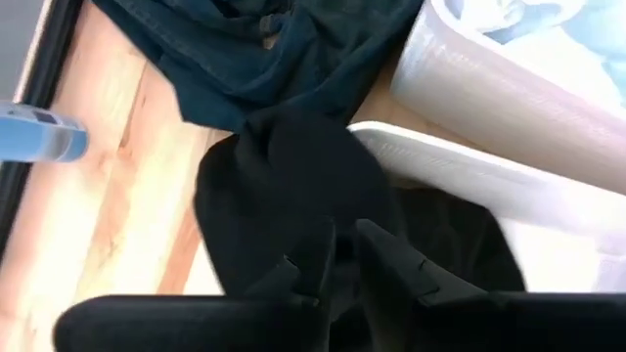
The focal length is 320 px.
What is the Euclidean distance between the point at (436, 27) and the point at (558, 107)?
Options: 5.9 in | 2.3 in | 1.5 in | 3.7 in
3.7 in
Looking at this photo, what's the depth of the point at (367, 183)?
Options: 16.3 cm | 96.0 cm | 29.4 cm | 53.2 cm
16.3 cm
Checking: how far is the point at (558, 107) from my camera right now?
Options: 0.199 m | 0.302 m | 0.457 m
0.199 m
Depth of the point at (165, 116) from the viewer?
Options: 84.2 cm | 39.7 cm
39.7 cm
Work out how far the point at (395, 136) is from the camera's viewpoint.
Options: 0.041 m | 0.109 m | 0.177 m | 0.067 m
0.177 m
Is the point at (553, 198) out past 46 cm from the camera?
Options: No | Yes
No
